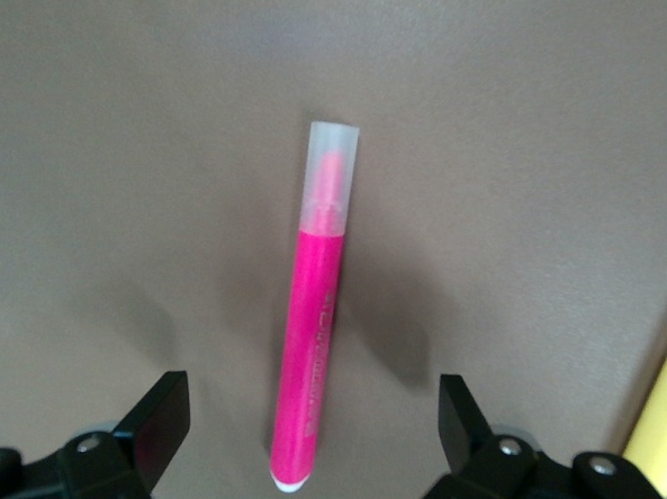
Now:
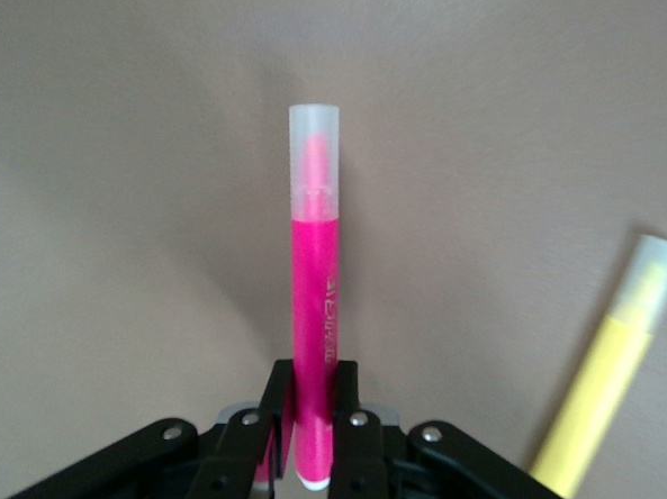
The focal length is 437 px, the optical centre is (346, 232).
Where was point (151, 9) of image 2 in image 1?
[129, 13]
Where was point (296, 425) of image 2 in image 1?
moved
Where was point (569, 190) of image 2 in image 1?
[618, 211]
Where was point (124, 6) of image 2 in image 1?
[97, 9]
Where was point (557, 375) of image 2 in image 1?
[611, 430]
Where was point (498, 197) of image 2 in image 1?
[536, 221]
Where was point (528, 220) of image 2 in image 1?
[571, 247]
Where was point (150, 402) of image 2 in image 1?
hidden
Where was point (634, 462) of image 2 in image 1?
out of view
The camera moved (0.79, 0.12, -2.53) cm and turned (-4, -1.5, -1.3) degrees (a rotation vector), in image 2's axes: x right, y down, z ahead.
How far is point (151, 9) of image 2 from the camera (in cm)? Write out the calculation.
Match in image 1: (129, 13)
Lens distortion: small
Corrected for the turn = (129, 13) rotated by (4, 1.5, 1.3) degrees = (140, -28)
Shift in y = -28 - 9 = -37 px
Pixels from centre = -28 - 232 = -260 px
Depth = (focal length * move down - pixels from centre * move ahead) / shift = (437 * 0.12 - (-260) * (-2.53)) / (-37) = (52.44 - 657.8) / (-37) = -605.36 / (-37) = 16.4 cm
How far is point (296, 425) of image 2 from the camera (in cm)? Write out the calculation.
Match in image 1: it moved, so can't triangulate
Depth: about 14.7 cm
